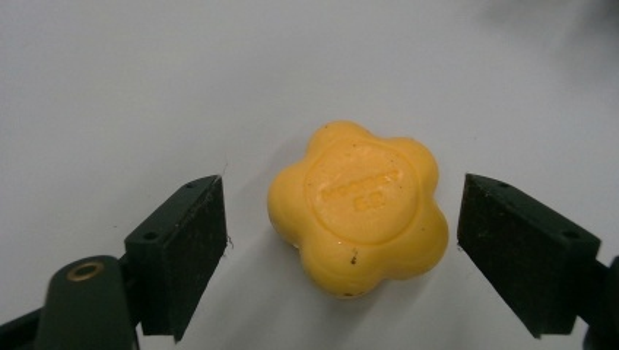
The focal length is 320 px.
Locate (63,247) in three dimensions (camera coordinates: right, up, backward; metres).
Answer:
(-0.105, -0.031, -0.134)

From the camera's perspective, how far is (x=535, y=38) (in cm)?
18.4

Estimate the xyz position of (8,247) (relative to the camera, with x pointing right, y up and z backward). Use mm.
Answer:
(-128, -31, -134)

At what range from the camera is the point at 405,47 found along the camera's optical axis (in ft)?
0.593

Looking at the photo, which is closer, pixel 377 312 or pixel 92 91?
pixel 377 312

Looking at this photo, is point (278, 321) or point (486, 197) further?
point (278, 321)

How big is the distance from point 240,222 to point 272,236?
0.016 m

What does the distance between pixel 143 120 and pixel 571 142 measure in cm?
21.4

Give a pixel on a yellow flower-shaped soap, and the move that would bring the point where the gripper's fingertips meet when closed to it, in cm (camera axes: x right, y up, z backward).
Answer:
(358, 209), offset (0.7, -0.4, 0.9)

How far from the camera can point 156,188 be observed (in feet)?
0.475

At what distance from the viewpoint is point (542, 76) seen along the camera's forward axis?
0.564ft

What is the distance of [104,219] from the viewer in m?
0.139

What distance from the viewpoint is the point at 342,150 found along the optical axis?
0.115m

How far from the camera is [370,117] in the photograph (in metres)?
0.161

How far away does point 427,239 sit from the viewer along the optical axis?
103 mm

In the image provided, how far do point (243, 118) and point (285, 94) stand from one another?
0.086 ft

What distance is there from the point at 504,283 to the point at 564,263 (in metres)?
0.019

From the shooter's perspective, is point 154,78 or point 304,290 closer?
point 304,290
